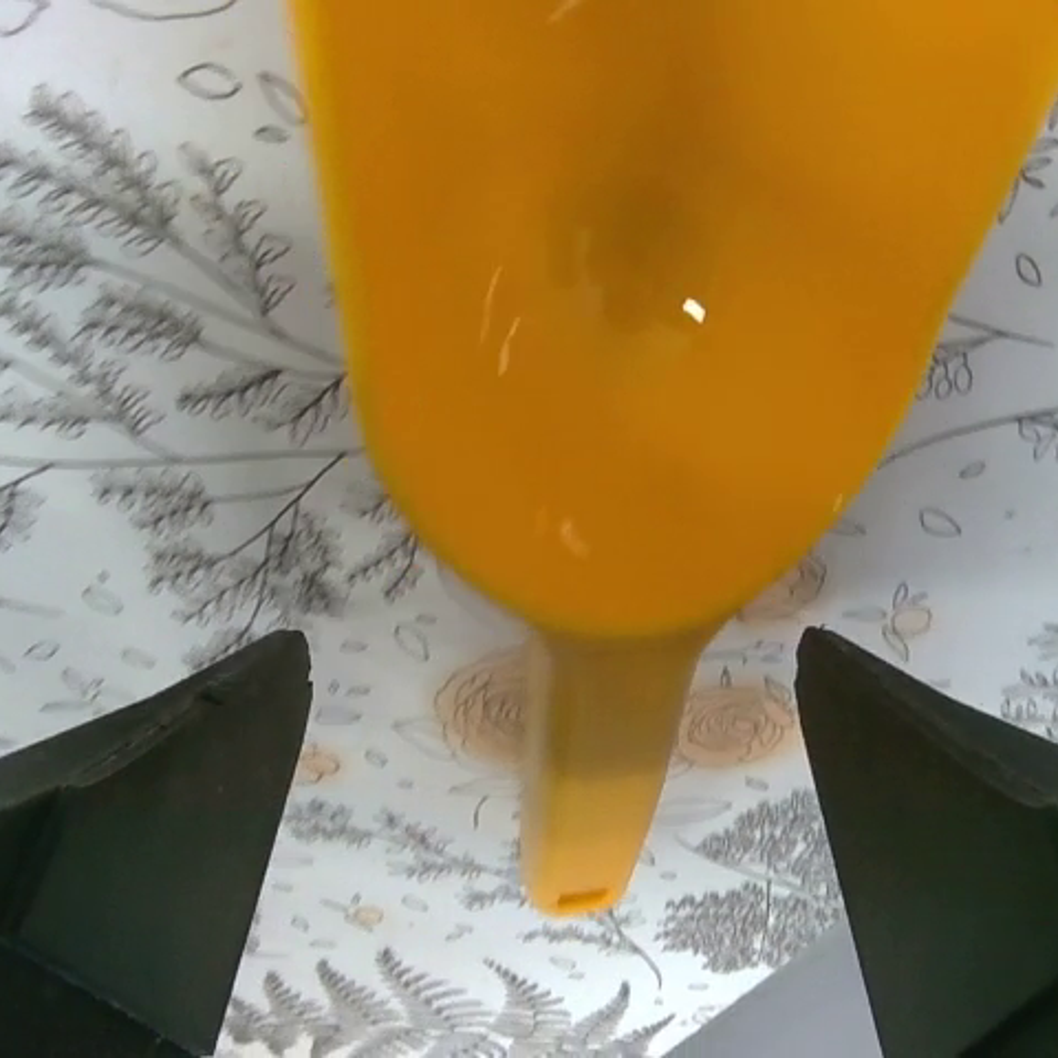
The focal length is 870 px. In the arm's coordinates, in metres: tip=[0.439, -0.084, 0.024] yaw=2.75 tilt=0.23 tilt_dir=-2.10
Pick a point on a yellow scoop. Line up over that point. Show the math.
Yellow scoop: pixel (616, 391)
Where the gripper would land: (552, 650)
Error right in the image ≈ 0.007 m
Error up in the image ≈ 0.065 m
Image right, in the arm's axes = (cos(yaw), sin(yaw)) = (cos(2.75), sin(2.75)) = (-0.924, 0.382)
Image up, in the arm's axes = (-sin(yaw), cos(yaw)) = (-0.382, -0.924)
Move = error right * image right + error up * image up = 0.007 * (-0.924, 0.382) + 0.065 * (-0.382, -0.924) = (-0.031, -0.057) m
Target = tip + move = (0.439, -0.084) + (-0.031, -0.057) = (0.408, -0.141) m
Length of the move = sqrt((-0.031)^2 + (-0.057)^2) = 0.065 m
Lined up to begin with (within 0.02 m)? 0.065 >= 0.02, so no
